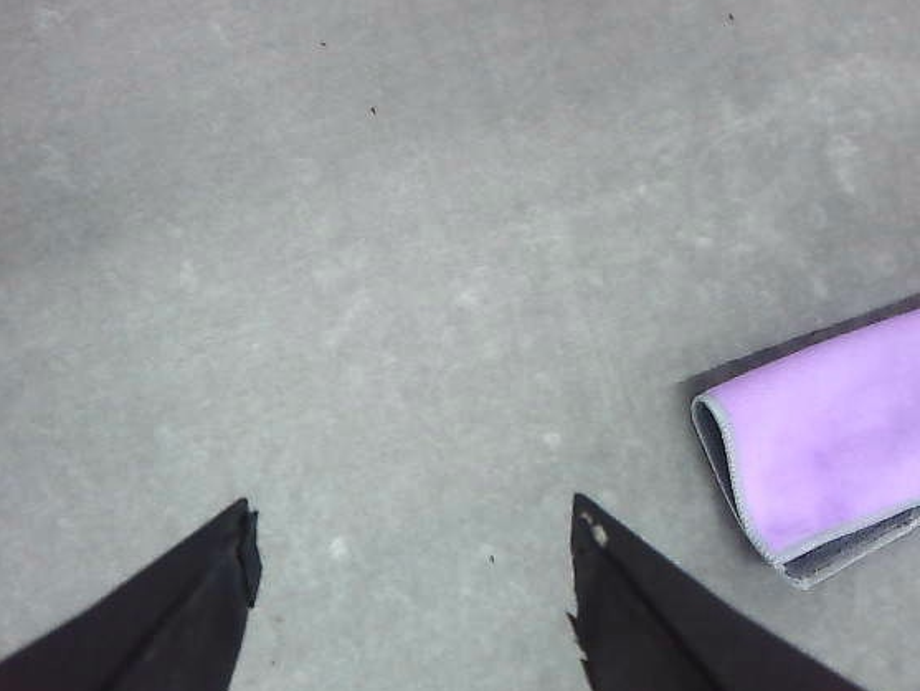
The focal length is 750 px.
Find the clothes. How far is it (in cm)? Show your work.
Position in the image: (829, 442)
Opposite edges: (798, 350), (880, 546)
Size in pixels = √((880 − 798)² + (546 − 350)²) = 212 px
Physical size ≈ 12.3 cm
Depth = focal length × physical size ÷ size in pixels = 750 × 12.3 ÷ 212 = 43.5 cm
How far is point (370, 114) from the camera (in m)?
0.405
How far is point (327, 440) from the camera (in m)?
0.383
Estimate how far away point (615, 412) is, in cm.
41.3
